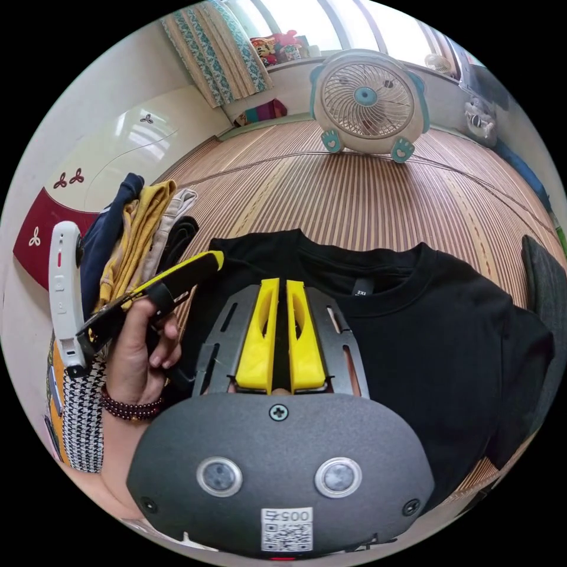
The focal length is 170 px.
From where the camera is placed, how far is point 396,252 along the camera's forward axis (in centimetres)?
18.7

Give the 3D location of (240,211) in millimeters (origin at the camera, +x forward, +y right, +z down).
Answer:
(337, -100, -165)

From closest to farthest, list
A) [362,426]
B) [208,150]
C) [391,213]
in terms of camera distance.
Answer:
[362,426] < [391,213] < [208,150]

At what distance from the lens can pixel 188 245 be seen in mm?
344

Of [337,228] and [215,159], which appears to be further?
[215,159]

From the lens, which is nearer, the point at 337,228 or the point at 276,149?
the point at 337,228

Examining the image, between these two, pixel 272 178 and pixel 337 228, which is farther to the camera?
pixel 272 178

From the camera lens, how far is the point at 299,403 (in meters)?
0.047

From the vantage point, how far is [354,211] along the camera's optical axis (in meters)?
0.255

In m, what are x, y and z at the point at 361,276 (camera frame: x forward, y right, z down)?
(0.197, 0.097, -0.013)

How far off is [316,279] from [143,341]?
212mm

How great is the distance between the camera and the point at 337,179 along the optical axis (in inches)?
12.00

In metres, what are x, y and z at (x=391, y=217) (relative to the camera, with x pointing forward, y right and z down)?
(0.231, 0.178, -0.117)

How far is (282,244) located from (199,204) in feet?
1.272

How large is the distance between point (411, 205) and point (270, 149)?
0.565m

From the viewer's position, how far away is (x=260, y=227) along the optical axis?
29.2 centimetres

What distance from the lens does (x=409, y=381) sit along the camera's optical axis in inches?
5.03

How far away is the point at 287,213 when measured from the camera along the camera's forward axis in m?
0.291

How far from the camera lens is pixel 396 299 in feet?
0.554

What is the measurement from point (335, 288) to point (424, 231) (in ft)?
0.606

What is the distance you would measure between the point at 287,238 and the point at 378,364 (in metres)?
0.207

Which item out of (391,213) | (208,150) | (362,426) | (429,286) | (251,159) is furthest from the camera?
(208,150)

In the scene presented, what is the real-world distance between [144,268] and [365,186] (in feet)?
1.502
